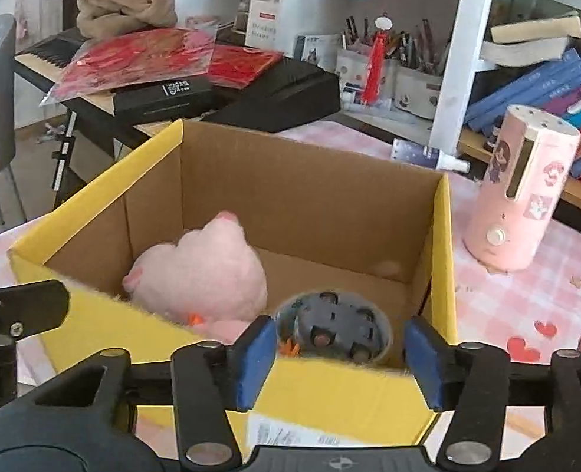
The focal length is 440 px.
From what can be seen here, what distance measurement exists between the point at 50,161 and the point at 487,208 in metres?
2.227

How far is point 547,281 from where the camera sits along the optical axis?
16.38 inches

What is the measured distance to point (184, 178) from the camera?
1.322 feet

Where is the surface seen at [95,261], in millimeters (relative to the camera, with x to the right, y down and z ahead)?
(-138, 18, 290)

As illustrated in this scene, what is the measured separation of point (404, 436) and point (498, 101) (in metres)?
0.582

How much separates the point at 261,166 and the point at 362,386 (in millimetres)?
237

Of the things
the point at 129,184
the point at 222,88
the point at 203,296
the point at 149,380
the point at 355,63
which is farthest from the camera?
the point at 355,63

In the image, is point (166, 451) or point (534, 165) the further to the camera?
point (534, 165)

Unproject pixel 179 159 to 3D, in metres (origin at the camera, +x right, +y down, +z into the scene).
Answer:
(-0.102, -0.068, 0.389)

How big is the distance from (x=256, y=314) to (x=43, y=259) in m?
0.149

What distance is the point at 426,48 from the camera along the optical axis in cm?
77.6

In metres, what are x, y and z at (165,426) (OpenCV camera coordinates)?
(-0.083, 0.122, 0.257)

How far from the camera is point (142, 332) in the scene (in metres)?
0.200

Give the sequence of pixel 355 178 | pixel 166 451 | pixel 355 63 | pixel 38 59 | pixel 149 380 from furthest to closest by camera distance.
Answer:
1. pixel 38 59
2. pixel 355 63
3. pixel 355 178
4. pixel 166 451
5. pixel 149 380

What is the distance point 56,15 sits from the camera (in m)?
2.010

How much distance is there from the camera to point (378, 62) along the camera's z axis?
0.638m

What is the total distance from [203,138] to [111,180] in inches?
4.35

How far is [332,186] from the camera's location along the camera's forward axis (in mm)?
365

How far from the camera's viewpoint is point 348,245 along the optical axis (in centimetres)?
39.1

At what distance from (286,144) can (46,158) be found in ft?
7.172

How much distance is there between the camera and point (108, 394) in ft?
0.237

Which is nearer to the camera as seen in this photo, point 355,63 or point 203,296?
point 203,296
